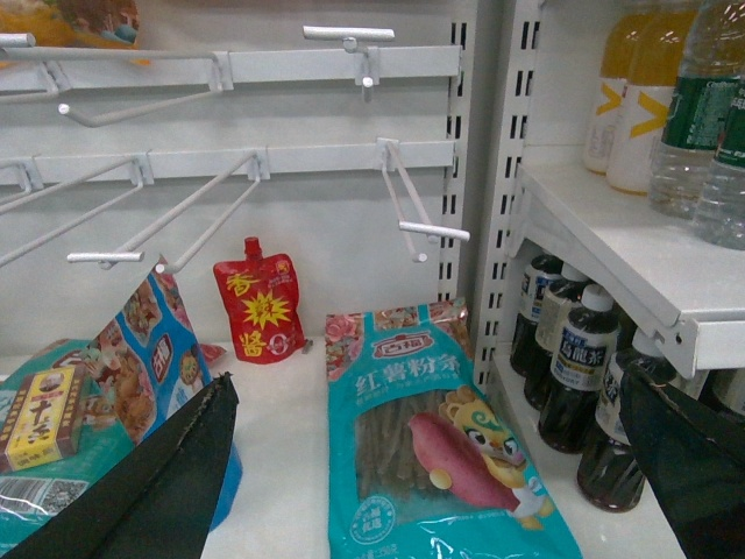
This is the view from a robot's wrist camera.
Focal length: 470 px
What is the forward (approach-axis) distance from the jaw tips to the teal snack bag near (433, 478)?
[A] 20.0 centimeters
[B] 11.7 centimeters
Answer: A
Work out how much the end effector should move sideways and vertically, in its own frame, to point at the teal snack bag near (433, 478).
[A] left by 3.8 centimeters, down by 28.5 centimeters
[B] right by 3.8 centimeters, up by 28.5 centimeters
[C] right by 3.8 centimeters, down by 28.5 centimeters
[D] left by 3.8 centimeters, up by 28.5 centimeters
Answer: C
